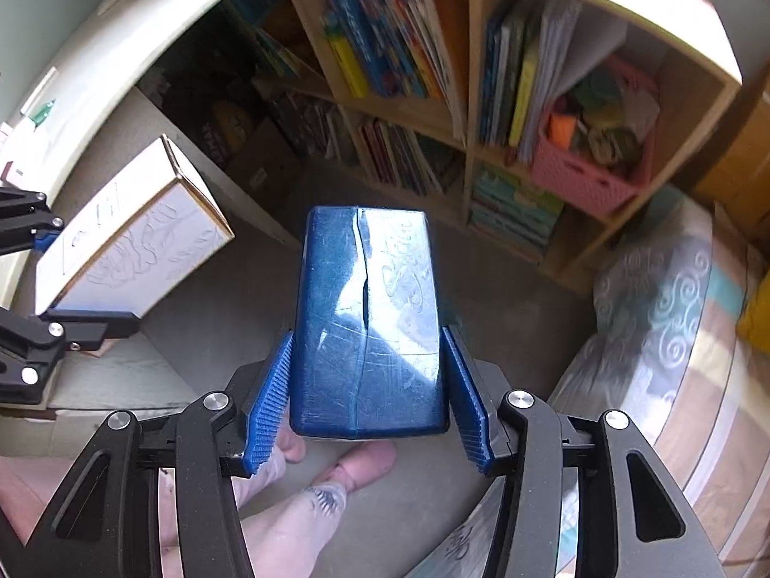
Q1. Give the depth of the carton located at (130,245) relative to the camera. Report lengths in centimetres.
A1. The depth is 11.9cm.

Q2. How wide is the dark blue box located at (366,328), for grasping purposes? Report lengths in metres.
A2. Just about 0.052m.

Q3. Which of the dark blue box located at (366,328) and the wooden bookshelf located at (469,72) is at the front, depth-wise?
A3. The dark blue box is nearer the lens.

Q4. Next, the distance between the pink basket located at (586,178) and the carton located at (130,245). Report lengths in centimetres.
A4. About 52.1cm.

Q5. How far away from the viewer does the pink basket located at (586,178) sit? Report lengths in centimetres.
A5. The pink basket located at (586,178) sits about 41.4cm away.

